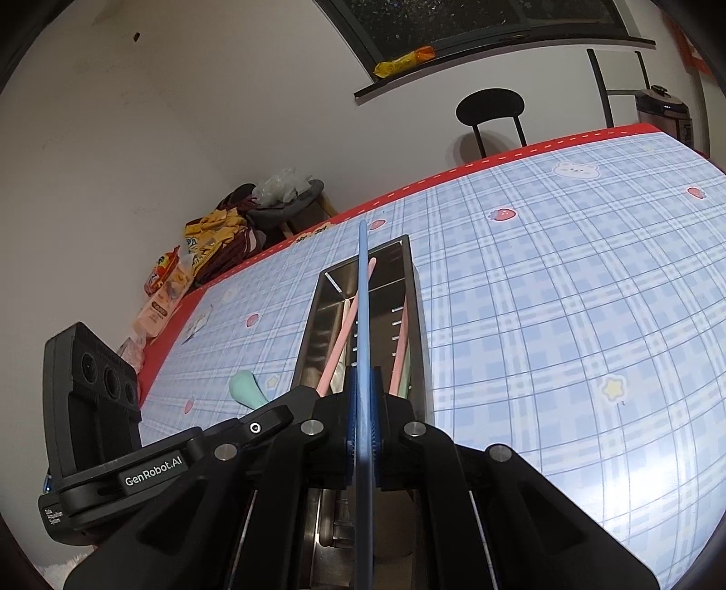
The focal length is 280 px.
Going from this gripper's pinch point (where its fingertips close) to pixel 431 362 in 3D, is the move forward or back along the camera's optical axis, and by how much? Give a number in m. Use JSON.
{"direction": "forward", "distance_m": 0.063}

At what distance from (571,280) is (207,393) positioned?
416mm

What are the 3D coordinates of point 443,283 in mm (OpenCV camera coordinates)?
(73, -17, 241)

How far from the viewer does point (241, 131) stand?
1.022 metres

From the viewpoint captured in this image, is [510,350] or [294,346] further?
[294,346]

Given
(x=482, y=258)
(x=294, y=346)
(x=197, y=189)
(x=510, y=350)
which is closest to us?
(x=510, y=350)

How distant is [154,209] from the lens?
0.830 metres

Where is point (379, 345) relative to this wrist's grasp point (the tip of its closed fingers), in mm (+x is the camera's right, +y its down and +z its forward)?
(14, -1, 100)

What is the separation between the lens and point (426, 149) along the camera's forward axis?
3.259 ft

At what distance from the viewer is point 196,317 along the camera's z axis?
546 mm

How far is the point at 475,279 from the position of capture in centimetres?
22.2

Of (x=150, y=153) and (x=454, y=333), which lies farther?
(x=150, y=153)

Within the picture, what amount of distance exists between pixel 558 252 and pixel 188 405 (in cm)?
47.1

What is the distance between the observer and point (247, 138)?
1.045 metres

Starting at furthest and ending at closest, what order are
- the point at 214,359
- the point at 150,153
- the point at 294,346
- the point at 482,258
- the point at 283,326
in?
the point at 150,153 → the point at 214,359 → the point at 283,326 → the point at 294,346 → the point at 482,258

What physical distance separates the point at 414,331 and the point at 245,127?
1.292m

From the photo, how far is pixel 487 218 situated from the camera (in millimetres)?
269

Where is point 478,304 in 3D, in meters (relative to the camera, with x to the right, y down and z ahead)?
(0.091, 0.002, 0.204)

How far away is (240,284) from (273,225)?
53.0cm

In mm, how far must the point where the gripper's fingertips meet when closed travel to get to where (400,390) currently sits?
64

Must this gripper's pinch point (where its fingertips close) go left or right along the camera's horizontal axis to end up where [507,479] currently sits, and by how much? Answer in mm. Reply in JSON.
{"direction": "right", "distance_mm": 37}

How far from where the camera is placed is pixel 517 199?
264 mm

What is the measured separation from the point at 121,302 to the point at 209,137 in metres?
0.885

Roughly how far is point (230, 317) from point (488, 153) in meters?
1.072

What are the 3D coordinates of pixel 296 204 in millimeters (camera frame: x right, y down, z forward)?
(-240, -365, 982)

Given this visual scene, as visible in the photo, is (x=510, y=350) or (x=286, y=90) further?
(x=286, y=90)

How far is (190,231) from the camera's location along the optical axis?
94.0 cm
